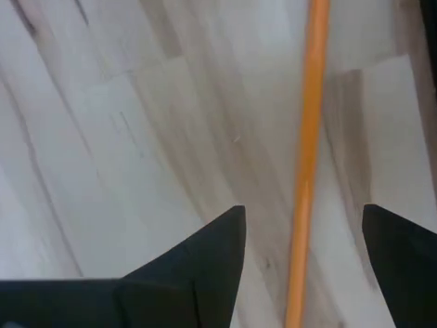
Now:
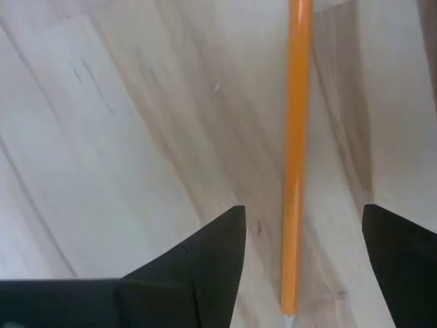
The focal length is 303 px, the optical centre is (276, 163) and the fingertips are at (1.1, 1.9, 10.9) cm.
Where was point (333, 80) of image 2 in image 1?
[339, 135]
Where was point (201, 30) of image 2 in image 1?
[227, 91]
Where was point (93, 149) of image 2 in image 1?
[120, 185]
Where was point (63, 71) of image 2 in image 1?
[102, 120]
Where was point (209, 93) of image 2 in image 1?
[229, 143]
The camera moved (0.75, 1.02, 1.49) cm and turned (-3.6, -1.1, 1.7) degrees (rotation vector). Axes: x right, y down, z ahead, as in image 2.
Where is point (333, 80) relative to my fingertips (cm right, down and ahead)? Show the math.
Same point in image 1: (339, 135)
Lens distortion: small
With the camera's turn undone = (339, 135) rotated by (3.6, 1.1, -1.7) degrees = (344, 114)
Parallax in y = 114 − 80 = 34 px
Pixels from centre = 114 − 163 = -49 px
Depth = (focal length × move down − pixels from centre × move ahead) / parallax = (303 × 1.02 − (-49) × 1.49) / 34 = (309.06 − (-73.01)) / 34 = 382.07 / 34 = 11.2 cm
Right of the camera = (x − centre x) × depth / focal length = (333 − 276) × 11.2 / 303 = 2.1 cm
Down from the camera = (y − centre y) × depth / focal length = (80 − 163) × 11.2 / 303 = -3.1 cm
Offset = (right, down, depth) − fingertips = (2.1, -3.1, 11.2) − (1.1, 1.9, 10.9) = (1.0, -5.0, 0.3) cm
Between the fingers? no
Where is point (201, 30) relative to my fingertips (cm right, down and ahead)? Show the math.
Same point in image 1: (227, 91)
Lens distortion: small
With the camera's turn undone = (227, 91) rotated by (3.6, 1.1, -1.7) degrees = (230, 72)
Parallax in y = 72 − 30 = 42 px
Pixels from centre = 72 − 163 = -91 px
Depth = (focal length × move down − pixels from centre × move ahead) / parallax = (303 × 1.02 − (-91) × 1.49) / 42 = (309.06 − (-135.59)) / 42 = 444.65 / 42 = 10.6 cm
Right of the camera = (x − centre x) × depth / focal length = (201 − 276) × 10.6 / 303 = -2.6 cm
Down from the camera = (y − centre y) × depth / focal length = (30 − 163) × 10.6 / 303 = -4.7 cm
Offset = (right, down, depth) − fingertips = (-2.6, -4.7, 10.6) − (1.1, 1.9, 10.9) = (-3.7, -6.6, -0.3) cm
Between the fingers? no
